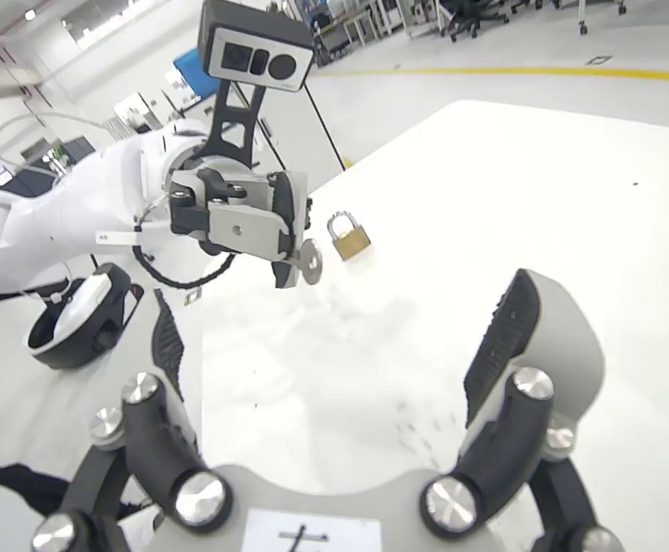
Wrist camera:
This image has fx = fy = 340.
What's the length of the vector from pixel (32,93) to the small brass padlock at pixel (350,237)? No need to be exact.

736cm

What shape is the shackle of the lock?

It is a U-shaped loop.

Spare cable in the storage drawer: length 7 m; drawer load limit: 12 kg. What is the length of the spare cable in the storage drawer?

7 m

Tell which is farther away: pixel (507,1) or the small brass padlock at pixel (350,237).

pixel (507,1)

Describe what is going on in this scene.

A camera looks out over a gripper's open fingers toward a white tabletop in a large, bright workspace. A white robot arm on the left has a camera mounted on it and holds a small metal key in its gripper, near a padlock on the table. Chairs and other equipment are visible in the background.

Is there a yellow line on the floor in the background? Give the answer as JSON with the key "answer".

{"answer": "yes"}

